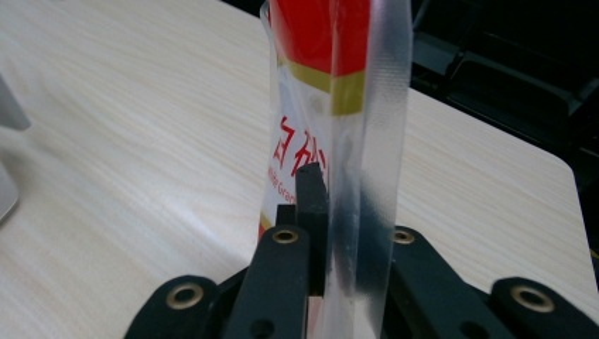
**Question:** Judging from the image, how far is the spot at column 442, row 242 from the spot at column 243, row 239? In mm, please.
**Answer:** 164 mm

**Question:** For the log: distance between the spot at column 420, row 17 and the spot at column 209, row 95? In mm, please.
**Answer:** 1424 mm

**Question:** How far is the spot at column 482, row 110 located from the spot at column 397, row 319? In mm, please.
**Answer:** 1113 mm

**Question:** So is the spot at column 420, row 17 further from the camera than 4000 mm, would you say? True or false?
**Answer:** false

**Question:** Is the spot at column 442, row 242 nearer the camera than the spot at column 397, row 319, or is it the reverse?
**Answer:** the spot at column 397, row 319

